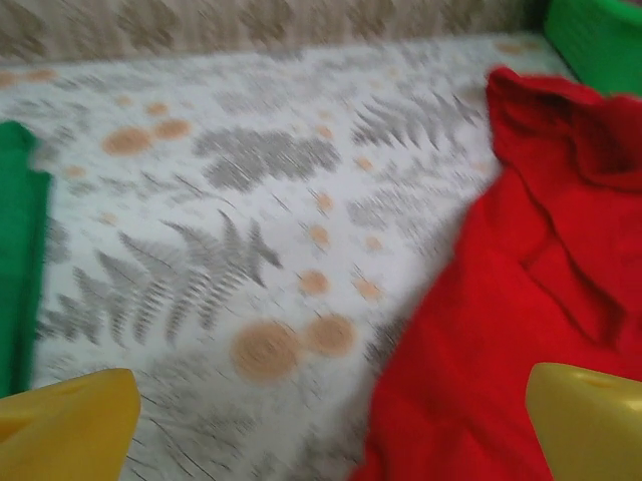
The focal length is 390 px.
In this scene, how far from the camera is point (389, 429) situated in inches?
7.51

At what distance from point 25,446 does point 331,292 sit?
8.20 inches

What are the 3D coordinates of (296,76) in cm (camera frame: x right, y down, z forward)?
(-3.2, -18.7, 44.2)

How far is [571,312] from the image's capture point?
0.246 metres

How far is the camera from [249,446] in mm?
201

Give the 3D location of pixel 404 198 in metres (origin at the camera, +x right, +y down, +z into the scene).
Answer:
(0.067, -0.035, 0.327)

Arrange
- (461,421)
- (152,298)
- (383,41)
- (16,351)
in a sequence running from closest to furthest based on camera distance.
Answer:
(461,421), (16,351), (152,298), (383,41)

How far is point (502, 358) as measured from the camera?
213 mm

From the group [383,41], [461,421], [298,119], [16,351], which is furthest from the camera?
[383,41]

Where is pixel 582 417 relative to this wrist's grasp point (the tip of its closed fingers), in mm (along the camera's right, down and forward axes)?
(48, 0, -19)

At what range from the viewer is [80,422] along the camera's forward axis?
7.5 cm

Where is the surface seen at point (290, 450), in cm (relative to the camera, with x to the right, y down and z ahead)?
(-1.8, 10.8, 20.1)

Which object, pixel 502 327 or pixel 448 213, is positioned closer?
pixel 502 327

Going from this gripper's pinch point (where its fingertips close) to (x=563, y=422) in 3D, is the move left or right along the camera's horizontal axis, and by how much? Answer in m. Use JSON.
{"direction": "right", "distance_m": 0.048}

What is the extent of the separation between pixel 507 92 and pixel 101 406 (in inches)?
17.51

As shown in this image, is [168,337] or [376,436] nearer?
[376,436]

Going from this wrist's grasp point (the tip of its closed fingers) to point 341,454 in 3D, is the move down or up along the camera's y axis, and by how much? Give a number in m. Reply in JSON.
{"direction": "down", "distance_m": 0.076}

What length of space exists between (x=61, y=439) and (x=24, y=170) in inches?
11.05

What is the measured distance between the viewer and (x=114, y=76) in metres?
0.415

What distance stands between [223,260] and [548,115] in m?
0.336

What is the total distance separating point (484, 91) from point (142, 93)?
37.7cm

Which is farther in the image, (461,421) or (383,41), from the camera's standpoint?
(383,41)

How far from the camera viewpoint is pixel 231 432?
0.204 m

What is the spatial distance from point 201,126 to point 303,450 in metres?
0.295

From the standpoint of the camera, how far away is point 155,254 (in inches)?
10.73

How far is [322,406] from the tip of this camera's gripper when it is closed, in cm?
13.5

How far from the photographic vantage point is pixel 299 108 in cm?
40.1
